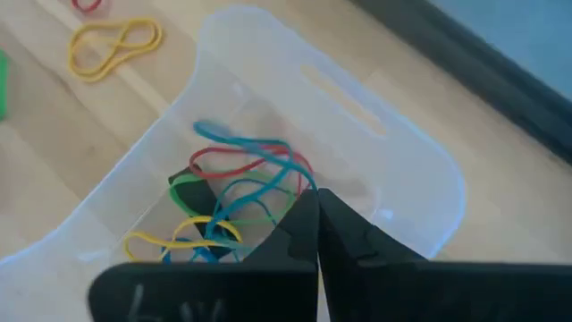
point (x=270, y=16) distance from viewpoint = 21.9 cm
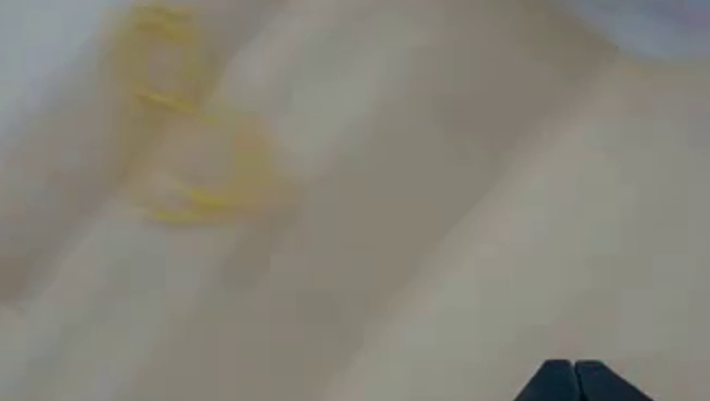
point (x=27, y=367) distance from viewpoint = 23.4 cm
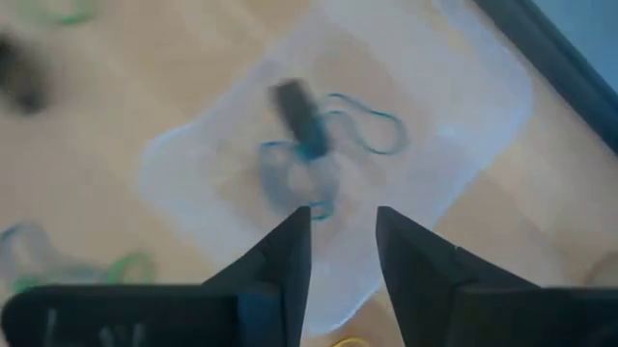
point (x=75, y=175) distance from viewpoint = 22.7 cm
